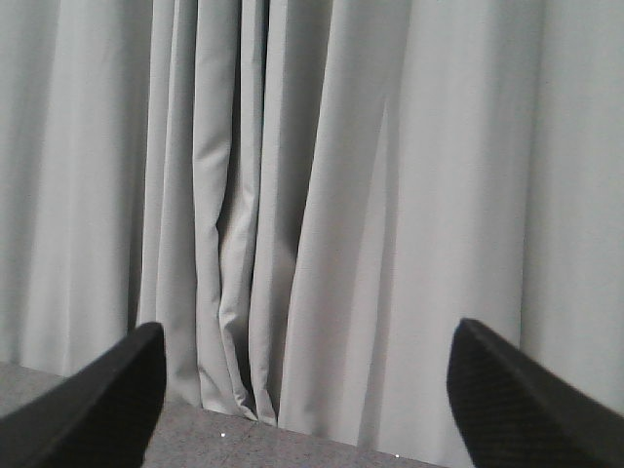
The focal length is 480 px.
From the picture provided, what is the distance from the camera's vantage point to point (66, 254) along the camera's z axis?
0.70 metres

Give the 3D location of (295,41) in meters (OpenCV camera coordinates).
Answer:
(-0.024, -0.223, 0.587)

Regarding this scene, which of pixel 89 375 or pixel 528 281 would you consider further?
pixel 528 281

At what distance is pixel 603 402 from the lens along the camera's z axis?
0.53m

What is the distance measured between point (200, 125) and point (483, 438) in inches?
22.47

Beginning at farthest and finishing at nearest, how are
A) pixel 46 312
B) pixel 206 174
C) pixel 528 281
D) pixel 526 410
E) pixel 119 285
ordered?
pixel 46 312, pixel 119 285, pixel 206 174, pixel 528 281, pixel 526 410

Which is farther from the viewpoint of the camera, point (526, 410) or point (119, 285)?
point (119, 285)

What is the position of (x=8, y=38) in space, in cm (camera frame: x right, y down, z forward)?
(-45.7, -27.6, 71.5)

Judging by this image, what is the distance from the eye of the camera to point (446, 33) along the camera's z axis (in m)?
0.57

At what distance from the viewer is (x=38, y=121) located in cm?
74.0

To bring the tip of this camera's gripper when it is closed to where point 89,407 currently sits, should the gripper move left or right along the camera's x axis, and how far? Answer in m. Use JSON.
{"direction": "left", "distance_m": 0.036}

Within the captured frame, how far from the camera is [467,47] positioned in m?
0.55

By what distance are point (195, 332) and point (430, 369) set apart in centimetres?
31.9

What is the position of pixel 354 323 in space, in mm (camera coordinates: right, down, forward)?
(51, 130, 626)

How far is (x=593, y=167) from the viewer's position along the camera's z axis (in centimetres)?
53.0

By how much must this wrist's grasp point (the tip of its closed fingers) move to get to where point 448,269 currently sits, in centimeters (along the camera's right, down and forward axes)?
(15.7, 2.3, 45.3)

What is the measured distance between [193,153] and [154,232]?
12.1cm

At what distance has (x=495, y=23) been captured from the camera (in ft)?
1.73

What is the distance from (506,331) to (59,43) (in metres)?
0.74

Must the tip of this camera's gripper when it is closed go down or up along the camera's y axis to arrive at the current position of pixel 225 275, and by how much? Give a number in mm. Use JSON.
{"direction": "down", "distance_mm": 35}

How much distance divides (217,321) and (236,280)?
0.210 feet

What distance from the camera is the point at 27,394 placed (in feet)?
2.12

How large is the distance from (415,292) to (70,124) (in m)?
0.54

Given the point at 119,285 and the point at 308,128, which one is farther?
the point at 119,285

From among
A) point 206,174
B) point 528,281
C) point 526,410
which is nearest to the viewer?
point 526,410

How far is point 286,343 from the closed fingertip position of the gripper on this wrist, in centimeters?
51.6

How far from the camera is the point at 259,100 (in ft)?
1.98
